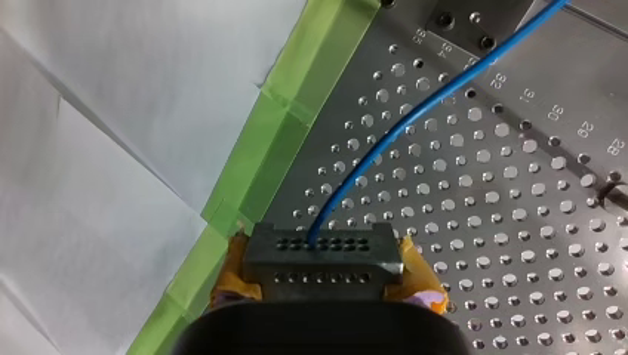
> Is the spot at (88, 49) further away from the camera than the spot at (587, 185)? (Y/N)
Y.
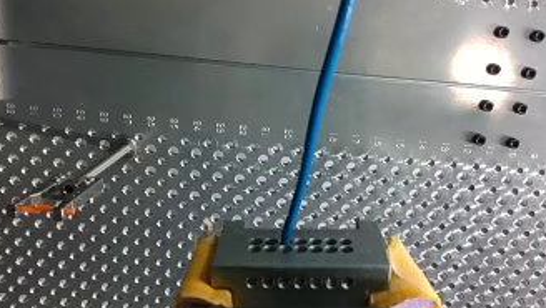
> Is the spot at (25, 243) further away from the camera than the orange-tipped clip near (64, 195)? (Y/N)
Y.
